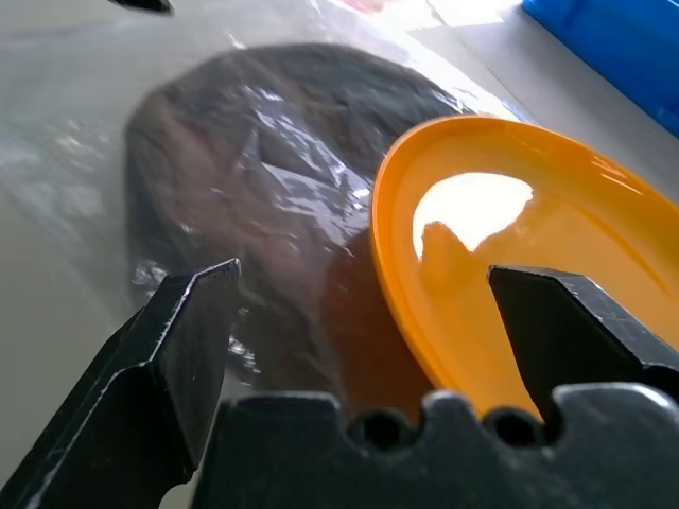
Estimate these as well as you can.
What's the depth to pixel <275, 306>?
5.9in.
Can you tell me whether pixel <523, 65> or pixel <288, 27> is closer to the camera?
Pixel <288, 27>.
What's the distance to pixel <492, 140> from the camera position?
8.5in.
